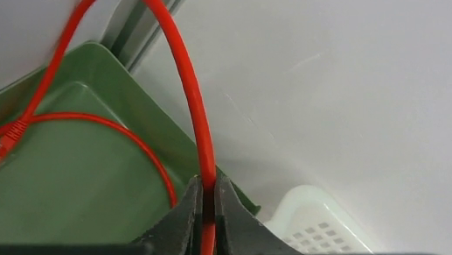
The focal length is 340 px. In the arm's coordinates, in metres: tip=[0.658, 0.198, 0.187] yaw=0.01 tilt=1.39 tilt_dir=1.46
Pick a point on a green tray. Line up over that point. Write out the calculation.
Green tray: at (78, 183)
Spot straight below the gripper: (99, 248)
Error right in the image: about -0.026 m
Error up in the image: about 0.049 m
Image right, in the arm's axes = (cos(yaw), sin(yaw)) = (cos(0.01), sin(0.01)) = (1.000, 0.010)
Image up, in the arm's axes = (-sin(yaw), cos(yaw)) = (-0.010, 1.000)
Move = error right * image right + error up * image up = -0.026 * (1.000, 0.010) + 0.049 * (-0.010, 1.000) = (-0.026, 0.049) m
Goal = tip + move = (0.658, 0.198) + (-0.026, 0.049) = (0.632, 0.247) m
Length of the move = sqrt((-0.026)^2 + 0.049^2) = 0.055 m
Already lined up (within 0.02 m)? 0.055 >= 0.02, so no
